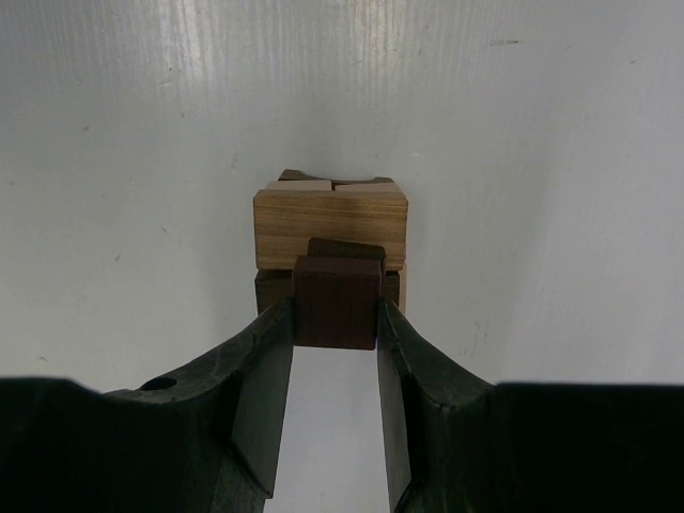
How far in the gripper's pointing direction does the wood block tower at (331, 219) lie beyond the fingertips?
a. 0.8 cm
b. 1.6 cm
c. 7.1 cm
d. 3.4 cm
d
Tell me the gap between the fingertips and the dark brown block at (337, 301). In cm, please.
0.3 cm
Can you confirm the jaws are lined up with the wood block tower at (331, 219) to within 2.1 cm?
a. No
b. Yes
b
